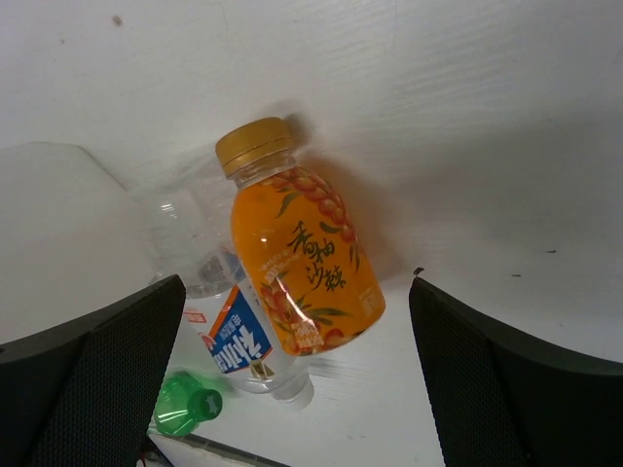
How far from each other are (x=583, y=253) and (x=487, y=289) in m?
0.05

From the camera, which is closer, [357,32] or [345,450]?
[357,32]

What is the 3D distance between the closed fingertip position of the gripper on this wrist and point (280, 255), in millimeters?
32

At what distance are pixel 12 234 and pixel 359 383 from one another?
10.52 inches

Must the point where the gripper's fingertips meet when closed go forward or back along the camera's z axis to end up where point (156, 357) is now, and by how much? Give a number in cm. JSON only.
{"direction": "back", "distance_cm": 2.7}

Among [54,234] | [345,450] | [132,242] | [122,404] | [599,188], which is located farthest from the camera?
[345,450]

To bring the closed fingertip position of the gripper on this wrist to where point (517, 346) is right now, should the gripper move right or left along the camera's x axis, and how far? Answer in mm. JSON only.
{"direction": "right", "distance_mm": 50}

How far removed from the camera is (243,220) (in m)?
0.19

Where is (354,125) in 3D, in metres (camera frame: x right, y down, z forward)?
(0.022, -0.058, 0.195)

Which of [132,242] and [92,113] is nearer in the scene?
[92,113]

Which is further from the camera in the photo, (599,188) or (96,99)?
(96,99)

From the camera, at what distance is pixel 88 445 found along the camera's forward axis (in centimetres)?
8.6

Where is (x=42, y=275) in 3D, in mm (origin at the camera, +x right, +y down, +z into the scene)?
(-168, 23, 234)

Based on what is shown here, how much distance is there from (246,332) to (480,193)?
0.496 feet

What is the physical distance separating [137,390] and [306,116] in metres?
0.15

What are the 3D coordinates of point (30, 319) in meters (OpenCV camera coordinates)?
(-0.170, 0.048, 0.227)

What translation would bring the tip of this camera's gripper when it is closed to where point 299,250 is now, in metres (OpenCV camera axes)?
(0.000, -0.011, 0.028)

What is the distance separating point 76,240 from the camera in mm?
257

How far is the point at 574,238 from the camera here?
179 millimetres

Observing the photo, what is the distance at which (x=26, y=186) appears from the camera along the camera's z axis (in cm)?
25.2

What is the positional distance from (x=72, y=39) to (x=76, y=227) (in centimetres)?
12.1

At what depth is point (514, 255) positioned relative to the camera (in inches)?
7.75

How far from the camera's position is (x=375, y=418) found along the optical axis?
334mm

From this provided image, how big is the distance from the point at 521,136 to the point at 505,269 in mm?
73

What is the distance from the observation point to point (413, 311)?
0.467 ft

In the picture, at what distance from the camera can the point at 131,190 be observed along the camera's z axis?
300 millimetres

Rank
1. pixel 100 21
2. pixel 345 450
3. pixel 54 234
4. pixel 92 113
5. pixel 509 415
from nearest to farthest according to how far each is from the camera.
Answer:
1. pixel 509 415
2. pixel 100 21
3. pixel 54 234
4. pixel 92 113
5. pixel 345 450
